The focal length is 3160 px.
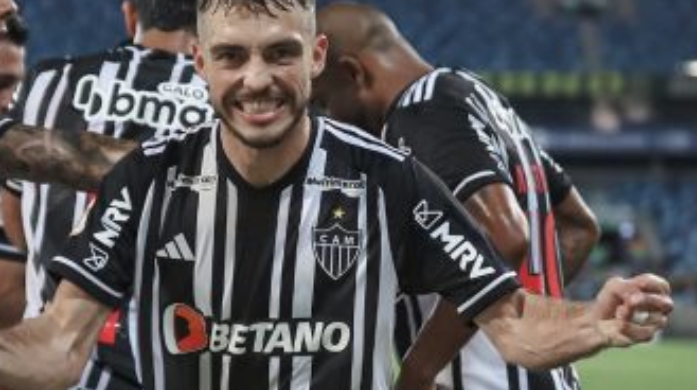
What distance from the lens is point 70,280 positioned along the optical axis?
635cm

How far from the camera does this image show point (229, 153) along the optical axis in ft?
21.2

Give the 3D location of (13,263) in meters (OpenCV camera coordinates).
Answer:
(-1.32, 0.27, 12.37)

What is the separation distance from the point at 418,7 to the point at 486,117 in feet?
235

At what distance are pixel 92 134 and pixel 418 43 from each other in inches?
2746

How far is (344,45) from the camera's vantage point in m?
8.21

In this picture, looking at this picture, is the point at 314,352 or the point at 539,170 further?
the point at 539,170

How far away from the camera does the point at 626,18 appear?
80093mm

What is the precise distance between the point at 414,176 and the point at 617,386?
31553mm

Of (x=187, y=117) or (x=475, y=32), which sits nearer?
(x=187, y=117)

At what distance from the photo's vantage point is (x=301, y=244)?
641cm

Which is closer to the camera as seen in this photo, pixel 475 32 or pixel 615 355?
pixel 615 355

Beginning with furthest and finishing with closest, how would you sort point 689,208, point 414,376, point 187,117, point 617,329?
point 689,208 → point 187,117 → point 414,376 → point 617,329

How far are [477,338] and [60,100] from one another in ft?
5.35

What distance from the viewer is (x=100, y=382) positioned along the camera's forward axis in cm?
871

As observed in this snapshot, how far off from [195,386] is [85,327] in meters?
0.26

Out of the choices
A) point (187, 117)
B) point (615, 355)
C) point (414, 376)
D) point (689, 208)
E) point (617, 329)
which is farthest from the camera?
point (689, 208)

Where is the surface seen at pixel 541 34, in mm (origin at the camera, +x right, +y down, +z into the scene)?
(4785, -3972, 78636)

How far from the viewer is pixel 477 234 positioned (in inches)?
255

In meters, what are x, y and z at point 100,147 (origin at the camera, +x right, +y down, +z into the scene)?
(-0.62, -0.12, 7.84)

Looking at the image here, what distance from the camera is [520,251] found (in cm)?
731

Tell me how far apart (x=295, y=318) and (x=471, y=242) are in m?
0.39

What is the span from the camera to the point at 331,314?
252 inches
